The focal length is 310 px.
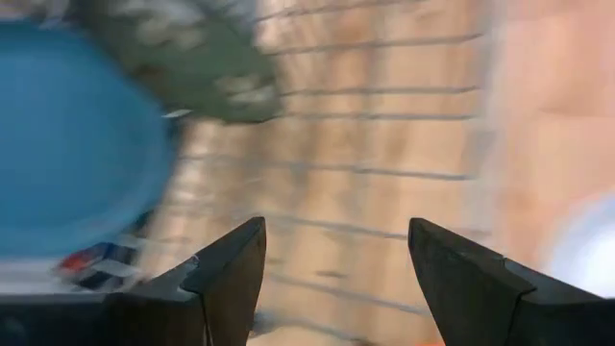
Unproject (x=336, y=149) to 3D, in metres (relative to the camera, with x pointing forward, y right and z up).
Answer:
(0.400, 0.034, 0.034)

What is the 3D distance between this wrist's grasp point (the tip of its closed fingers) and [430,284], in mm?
34

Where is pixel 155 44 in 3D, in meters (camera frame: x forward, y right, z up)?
(0.319, -0.160, 0.135)

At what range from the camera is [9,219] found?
329 millimetres

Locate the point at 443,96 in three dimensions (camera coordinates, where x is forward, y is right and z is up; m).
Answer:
(0.373, 0.160, 0.096)

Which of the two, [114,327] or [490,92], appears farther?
[490,92]

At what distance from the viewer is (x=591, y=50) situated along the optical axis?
1.090 ft

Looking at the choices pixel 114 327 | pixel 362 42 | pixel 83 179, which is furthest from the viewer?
pixel 362 42

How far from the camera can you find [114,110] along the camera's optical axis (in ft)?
1.314

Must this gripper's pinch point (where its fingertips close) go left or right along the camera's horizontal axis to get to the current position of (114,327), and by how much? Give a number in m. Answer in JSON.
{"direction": "left", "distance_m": 0.033}

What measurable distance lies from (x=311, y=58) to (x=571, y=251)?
382 millimetres

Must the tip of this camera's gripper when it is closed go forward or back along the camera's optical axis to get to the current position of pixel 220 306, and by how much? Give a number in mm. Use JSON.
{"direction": "back", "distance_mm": 44}

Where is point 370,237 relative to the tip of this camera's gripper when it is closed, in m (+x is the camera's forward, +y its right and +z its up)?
(0.245, 0.058, -0.051)

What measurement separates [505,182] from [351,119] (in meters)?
0.190

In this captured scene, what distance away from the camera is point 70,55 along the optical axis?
372 mm

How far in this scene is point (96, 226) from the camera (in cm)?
37.4

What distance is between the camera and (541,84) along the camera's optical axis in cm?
33.9

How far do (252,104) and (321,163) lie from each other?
113 mm

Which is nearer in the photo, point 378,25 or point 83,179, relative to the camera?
point 83,179

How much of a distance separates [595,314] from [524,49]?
1.344 feet

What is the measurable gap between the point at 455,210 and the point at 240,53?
27.3cm

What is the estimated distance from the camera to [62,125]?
36.8cm

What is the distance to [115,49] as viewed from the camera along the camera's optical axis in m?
0.331

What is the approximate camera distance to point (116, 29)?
306 millimetres

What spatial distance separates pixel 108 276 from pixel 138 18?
1.146ft

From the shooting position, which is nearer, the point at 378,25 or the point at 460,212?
the point at 460,212

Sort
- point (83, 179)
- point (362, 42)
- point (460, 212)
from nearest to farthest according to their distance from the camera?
point (460, 212)
point (83, 179)
point (362, 42)
